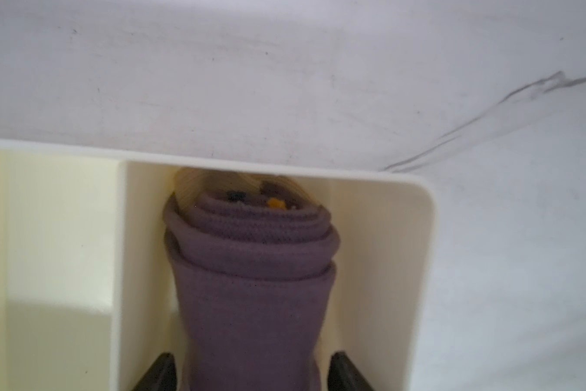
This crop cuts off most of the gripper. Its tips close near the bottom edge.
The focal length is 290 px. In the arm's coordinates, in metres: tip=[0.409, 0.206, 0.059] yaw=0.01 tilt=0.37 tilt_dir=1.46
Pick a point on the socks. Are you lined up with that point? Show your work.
Socks: pixel (252, 300)
Spot straight below the gripper: (247, 371)
Offset right in the image ≈ 0.001 m
Offset up in the image ≈ 0.029 m
Image right, in the arm's axes = (cos(yaw), sin(yaw)) = (cos(0.01), sin(0.01)) = (1.000, 0.010)
Image up, in the arm's axes = (-sin(yaw), cos(yaw)) = (-0.010, 1.000)
Move = offset right * image right + offset up * image up = 0.001 * (1.000, 0.010) + 0.029 * (-0.010, 1.000) = (0.001, 0.029) m
New position = tip + move = (0.409, 0.206) + (0.001, 0.029) = (0.410, 0.235) m
Distance to move = sqrt(0.001^2 + 0.029^2) = 0.029 m
Lined up (within 0.02 m)? 0.029 >= 0.02, so no
